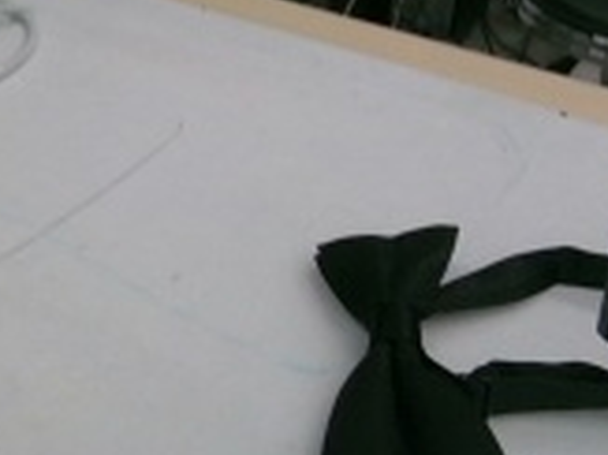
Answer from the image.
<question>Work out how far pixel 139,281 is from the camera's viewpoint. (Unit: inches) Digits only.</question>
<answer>11.0</answer>
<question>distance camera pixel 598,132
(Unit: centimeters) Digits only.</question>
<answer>37.5</answer>
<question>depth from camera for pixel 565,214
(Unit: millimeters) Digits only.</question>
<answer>327</answer>
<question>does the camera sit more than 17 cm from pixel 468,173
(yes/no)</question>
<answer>Yes.</answer>
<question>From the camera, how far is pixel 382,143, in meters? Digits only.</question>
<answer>0.357</answer>
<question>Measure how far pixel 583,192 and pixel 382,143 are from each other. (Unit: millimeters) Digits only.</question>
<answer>78</answer>
